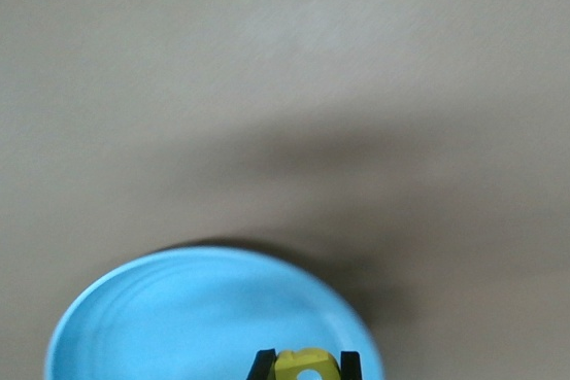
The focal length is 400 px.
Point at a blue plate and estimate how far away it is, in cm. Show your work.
Pixel: (167, 332)
Opposite edges: (47, 361), (347, 306)
Size in the image = sqrt((347 - 47)^2 + (361 - 306)^2) = 305 px
Physical size: about 17.5 cm
Depth = focal length * physical size / size in the image = 400 * 17.5 / 305 = 23.0 cm
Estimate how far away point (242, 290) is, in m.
0.236
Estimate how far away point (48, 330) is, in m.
0.248
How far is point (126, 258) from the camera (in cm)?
23.6
